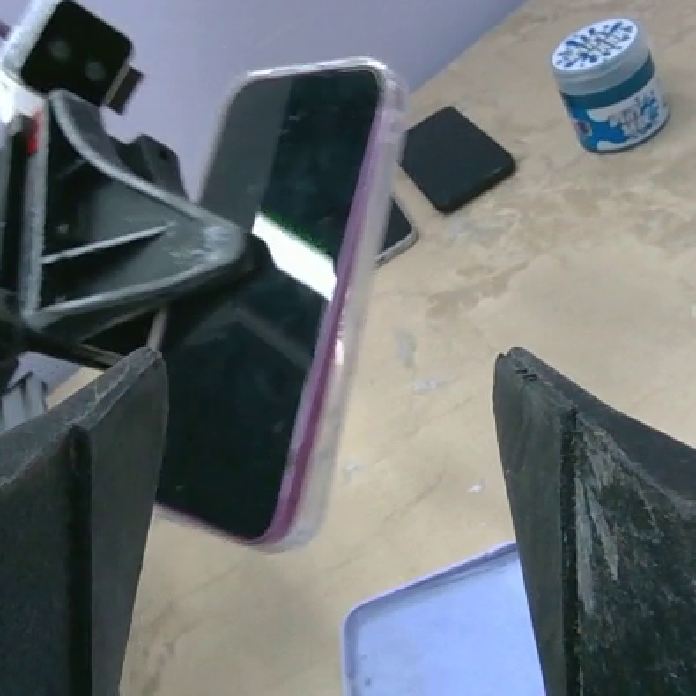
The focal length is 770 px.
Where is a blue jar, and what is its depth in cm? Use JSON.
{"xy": [601, 57], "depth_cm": 49.9}
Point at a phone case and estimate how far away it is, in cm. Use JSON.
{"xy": [326, 388], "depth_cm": 21.0}
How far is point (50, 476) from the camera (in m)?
0.089
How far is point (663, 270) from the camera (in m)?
0.440
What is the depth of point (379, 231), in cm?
22.5
